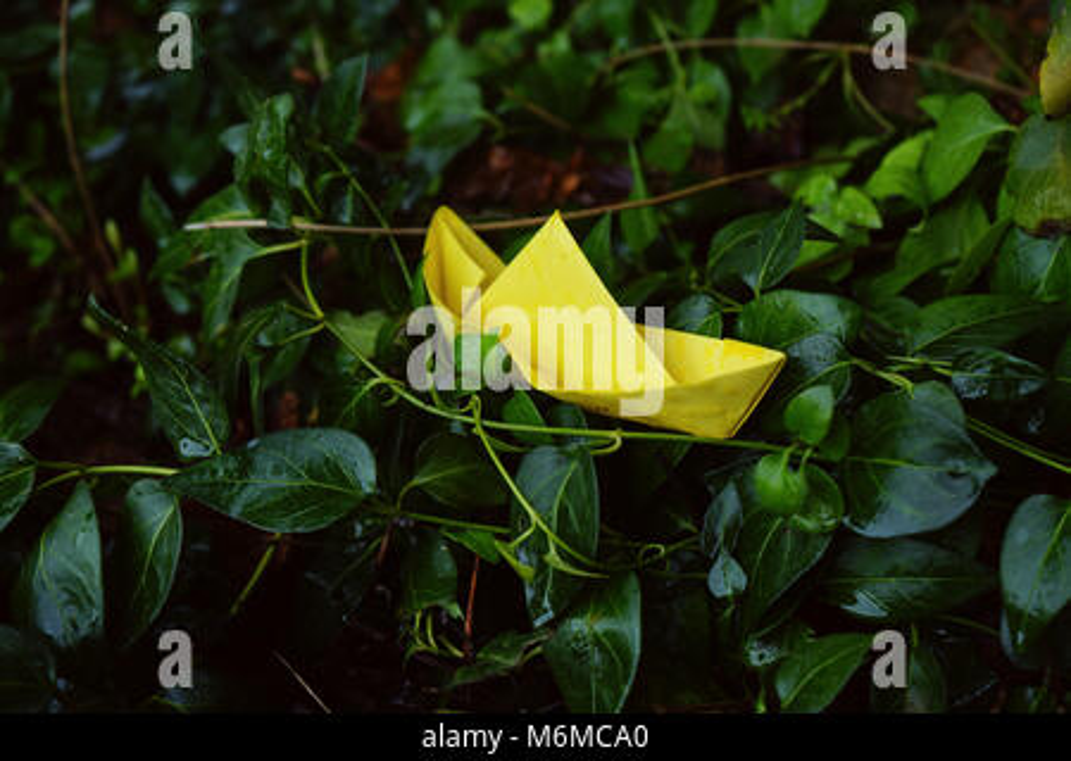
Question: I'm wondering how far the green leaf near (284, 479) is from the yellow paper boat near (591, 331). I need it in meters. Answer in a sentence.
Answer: From the yellow paper boat near (591, 331) to the green leaf near (284, 479) it is 0.112 m.

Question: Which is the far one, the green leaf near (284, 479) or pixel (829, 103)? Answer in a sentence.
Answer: As for the green leaf near (284, 479) and pixel (829, 103), the farther away is pixel (829, 103).

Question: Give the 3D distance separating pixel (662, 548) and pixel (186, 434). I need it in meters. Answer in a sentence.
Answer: The real-world distance between pixel (662, 548) and pixel (186, 434) is approximately 0.165 m.

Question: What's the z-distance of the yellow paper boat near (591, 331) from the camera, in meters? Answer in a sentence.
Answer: Relative to the camera, the yellow paper boat near (591, 331) sits at a depth of 0.388 m.

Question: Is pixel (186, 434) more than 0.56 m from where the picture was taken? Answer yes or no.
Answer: no

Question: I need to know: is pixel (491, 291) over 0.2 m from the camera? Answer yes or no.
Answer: yes

